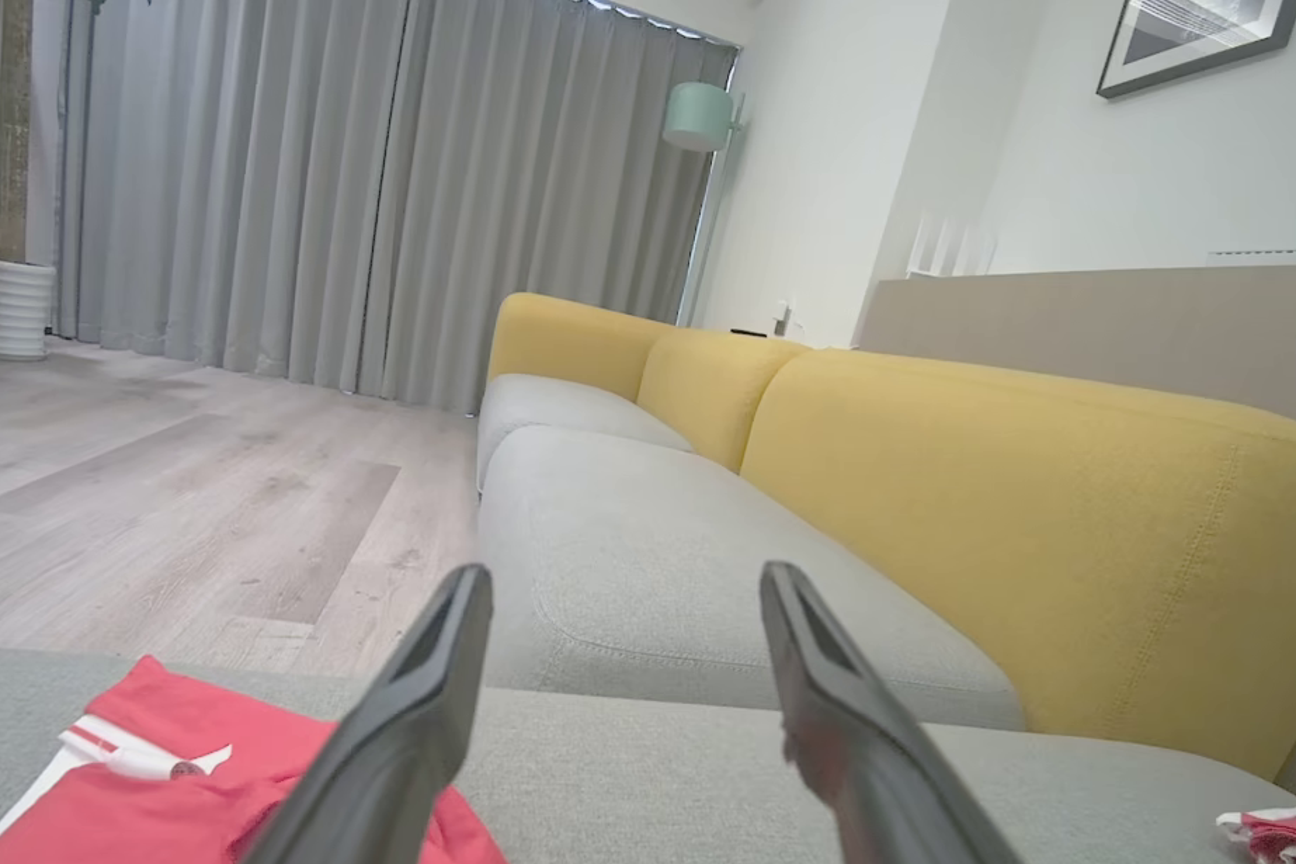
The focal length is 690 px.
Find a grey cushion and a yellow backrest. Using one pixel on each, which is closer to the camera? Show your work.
Grey cushion: at (629, 537), depth ≈ 82.6 cm
Yellow backrest: at (1135, 530), depth ≈ 70.2 cm
Comparison: 70.2 < 82.6
Closer: yellow backrest
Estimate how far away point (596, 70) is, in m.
3.248
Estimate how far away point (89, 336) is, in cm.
314.3
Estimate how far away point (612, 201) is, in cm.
342.5
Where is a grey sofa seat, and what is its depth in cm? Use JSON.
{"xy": [655, 818], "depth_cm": 32.7}
